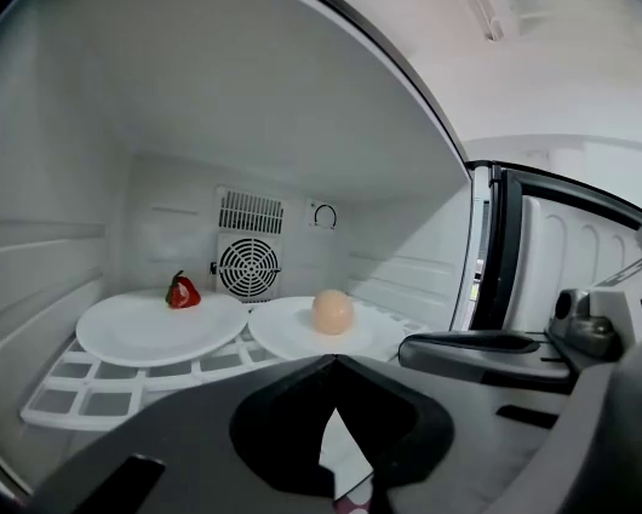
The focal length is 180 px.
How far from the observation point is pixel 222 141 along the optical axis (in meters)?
0.150

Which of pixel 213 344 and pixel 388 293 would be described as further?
pixel 388 293

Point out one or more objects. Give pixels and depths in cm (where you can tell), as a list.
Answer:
- fan grille (248, 268): 23.5 cm
- small red fruit (182, 292): 15.8 cm
- white grid shelf (70, 390)

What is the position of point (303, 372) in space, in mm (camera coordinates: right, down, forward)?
(-9, 55, 78)

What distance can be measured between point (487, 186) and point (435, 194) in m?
0.066

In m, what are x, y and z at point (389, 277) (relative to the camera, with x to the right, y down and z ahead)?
(0.102, 0.030, 0.260)

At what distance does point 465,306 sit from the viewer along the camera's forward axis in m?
0.179

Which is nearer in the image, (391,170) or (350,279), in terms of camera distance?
(391,170)

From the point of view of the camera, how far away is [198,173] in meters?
0.195

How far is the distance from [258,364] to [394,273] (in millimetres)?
214

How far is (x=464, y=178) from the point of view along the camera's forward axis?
171mm

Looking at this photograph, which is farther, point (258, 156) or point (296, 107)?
point (258, 156)

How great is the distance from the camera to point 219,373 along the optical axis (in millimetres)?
93

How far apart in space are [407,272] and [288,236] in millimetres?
181

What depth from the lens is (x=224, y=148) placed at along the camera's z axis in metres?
0.164

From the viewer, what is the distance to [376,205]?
0.937ft

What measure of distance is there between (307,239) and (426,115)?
0.230 m

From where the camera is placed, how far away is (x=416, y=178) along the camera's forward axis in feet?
0.630
